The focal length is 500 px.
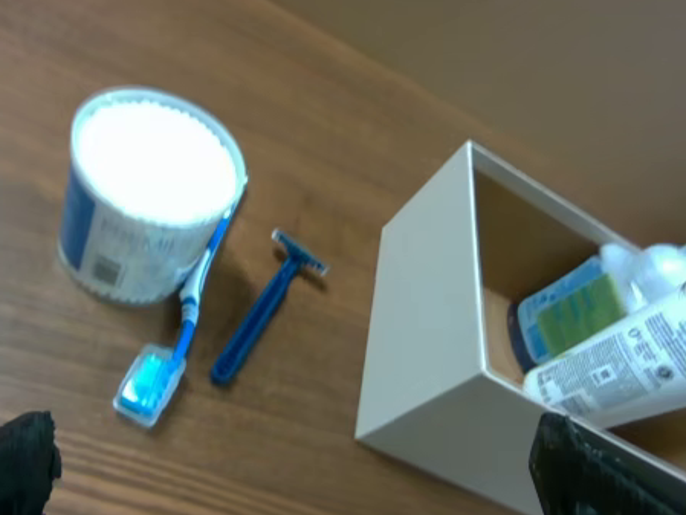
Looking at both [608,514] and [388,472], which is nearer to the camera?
[608,514]

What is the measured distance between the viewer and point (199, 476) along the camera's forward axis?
0.23m

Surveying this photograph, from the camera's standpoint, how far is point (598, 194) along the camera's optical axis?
2.299 feet

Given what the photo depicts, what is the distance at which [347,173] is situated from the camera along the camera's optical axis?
16.97 inches

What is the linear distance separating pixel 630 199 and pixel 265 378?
26.37 inches

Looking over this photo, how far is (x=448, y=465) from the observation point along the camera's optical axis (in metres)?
0.28

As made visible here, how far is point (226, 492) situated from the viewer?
23.1 cm

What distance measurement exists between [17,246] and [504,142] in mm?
563

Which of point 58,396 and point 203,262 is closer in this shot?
point 58,396

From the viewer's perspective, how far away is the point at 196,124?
0.803 feet

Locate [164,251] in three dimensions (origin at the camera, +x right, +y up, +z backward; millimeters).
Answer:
(-83, 3, -224)

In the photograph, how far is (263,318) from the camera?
28.8 centimetres

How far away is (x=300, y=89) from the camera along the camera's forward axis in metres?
0.47

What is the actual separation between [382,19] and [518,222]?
30.9 centimetres

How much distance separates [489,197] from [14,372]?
316 millimetres

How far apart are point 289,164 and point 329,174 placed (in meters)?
0.04

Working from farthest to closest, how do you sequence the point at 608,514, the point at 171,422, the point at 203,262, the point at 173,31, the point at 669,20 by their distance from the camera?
the point at 669,20 → the point at 173,31 → the point at 203,262 → the point at 171,422 → the point at 608,514

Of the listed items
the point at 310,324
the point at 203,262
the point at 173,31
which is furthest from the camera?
the point at 173,31

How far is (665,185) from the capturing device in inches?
28.55

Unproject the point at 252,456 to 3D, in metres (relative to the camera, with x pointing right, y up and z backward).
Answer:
(-0.046, -0.101, -0.247)

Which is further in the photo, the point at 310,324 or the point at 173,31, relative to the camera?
the point at 173,31

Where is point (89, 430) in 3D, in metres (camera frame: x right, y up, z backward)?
(-0.115, -0.078, -0.213)

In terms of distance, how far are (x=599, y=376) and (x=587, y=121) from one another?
1.487ft
